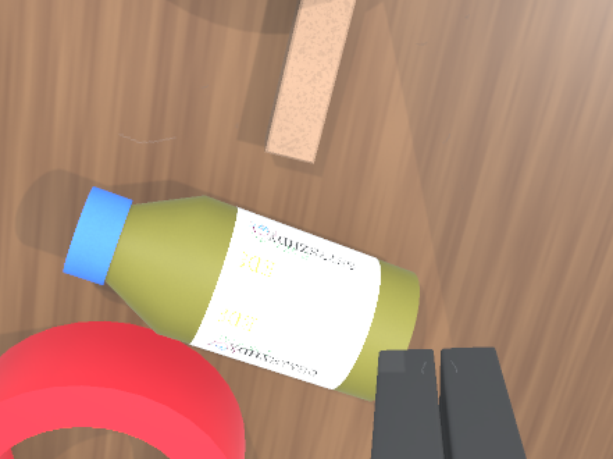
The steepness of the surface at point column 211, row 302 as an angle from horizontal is 3°.
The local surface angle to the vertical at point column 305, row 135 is 90°.
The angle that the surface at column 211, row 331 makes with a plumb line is 67°.
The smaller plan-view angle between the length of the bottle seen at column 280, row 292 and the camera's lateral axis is 22°.
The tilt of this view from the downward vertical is 20°.
